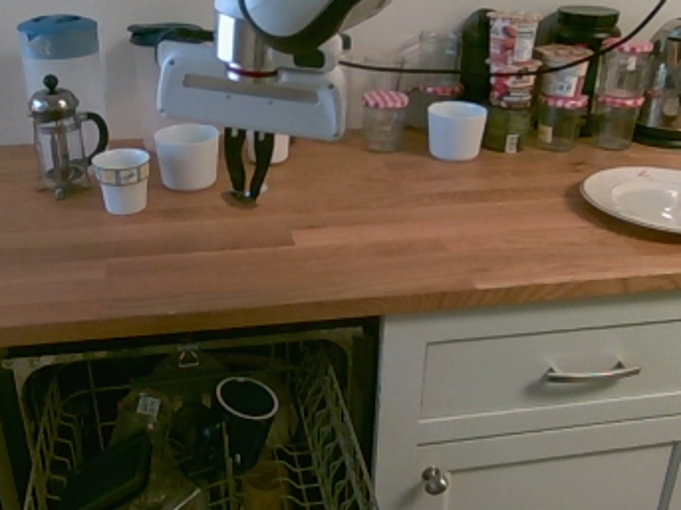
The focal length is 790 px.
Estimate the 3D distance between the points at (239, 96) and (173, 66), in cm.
7.3
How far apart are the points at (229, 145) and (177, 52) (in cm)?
11.3
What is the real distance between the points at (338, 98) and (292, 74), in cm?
5.1
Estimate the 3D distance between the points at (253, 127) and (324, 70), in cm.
10.5
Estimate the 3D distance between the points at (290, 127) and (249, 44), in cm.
10.4
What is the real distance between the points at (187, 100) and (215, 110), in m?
0.031
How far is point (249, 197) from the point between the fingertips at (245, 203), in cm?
1.9
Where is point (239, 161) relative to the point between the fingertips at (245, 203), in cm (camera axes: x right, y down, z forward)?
-0.4, -4.4, -3.8
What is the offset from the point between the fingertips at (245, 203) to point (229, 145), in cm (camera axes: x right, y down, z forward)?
-1.5, -6.1, -4.5
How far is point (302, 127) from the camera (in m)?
0.814
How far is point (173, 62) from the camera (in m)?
0.804
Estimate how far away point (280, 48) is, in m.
0.653
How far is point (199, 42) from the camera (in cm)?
80.3
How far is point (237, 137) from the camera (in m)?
0.841
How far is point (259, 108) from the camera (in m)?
0.812
